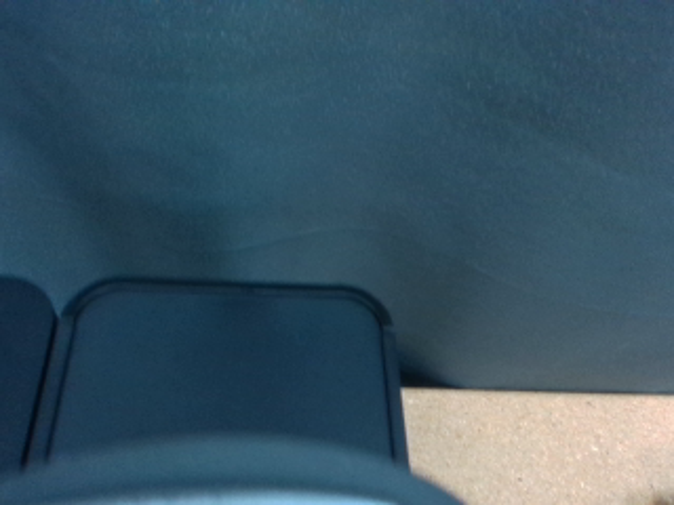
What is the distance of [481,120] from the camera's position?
0.313 metres

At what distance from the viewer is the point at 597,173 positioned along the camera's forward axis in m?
0.316

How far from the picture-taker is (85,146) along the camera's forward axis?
12.84 inches

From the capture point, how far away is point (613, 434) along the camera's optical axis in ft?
1.890

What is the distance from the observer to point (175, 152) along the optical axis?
0.322 m

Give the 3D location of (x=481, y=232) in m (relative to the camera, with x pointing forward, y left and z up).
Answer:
(0.383, -0.080, 0.012)

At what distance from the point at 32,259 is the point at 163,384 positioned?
267mm

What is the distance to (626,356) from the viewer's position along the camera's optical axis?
49.4cm

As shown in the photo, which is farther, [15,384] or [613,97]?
[613,97]

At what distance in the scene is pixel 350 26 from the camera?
0.274 m

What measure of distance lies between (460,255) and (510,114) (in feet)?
0.410

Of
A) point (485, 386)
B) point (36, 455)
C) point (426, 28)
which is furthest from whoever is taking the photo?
point (485, 386)

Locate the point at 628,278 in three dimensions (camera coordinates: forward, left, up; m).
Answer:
(0.383, -0.166, -0.016)

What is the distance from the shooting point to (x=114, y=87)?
0.288m

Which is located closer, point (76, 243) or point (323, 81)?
point (323, 81)

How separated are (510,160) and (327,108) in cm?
9.7

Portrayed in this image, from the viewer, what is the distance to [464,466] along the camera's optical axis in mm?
537

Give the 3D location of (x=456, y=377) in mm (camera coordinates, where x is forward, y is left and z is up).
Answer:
(557, -94, -109)

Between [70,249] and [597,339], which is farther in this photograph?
[597,339]

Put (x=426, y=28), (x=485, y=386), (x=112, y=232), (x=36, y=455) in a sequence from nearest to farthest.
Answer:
(x=36, y=455) < (x=426, y=28) < (x=112, y=232) < (x=485, y=386)

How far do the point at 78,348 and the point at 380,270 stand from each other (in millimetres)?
251

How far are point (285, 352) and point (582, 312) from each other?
26.3 cm

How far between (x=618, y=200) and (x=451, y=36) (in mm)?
123
